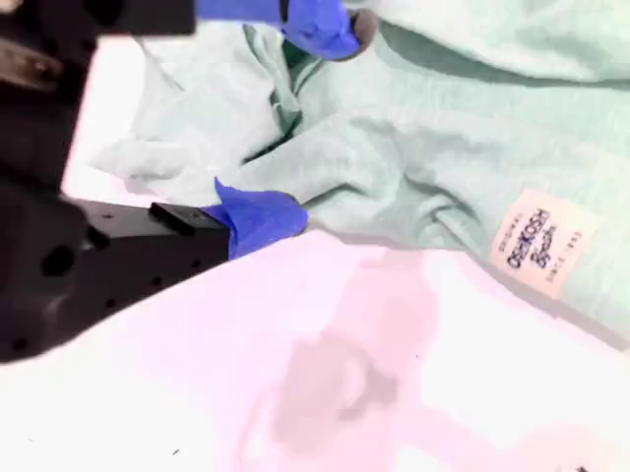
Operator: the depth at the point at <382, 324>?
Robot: 17.0 cm.
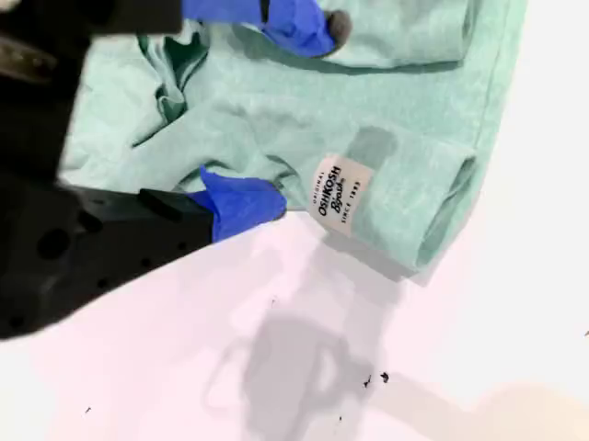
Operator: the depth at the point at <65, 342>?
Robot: 24.0 cm.
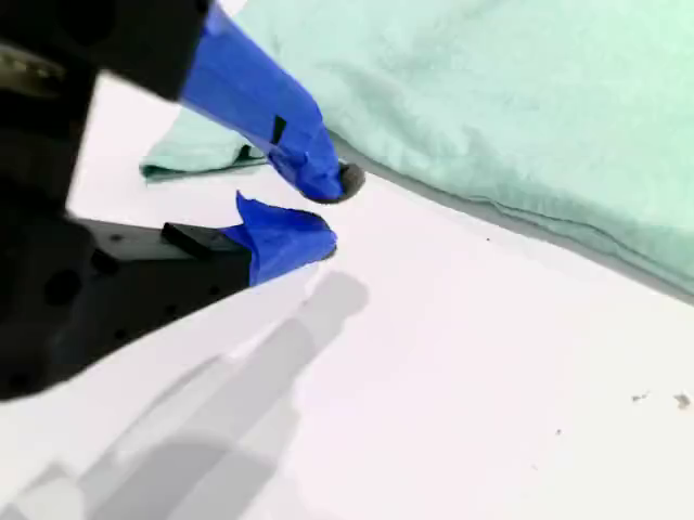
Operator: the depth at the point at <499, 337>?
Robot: 14.4 cm.
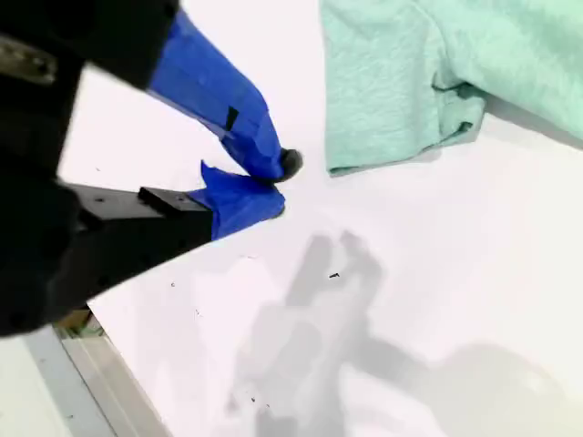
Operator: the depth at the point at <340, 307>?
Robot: 17.5 cm.
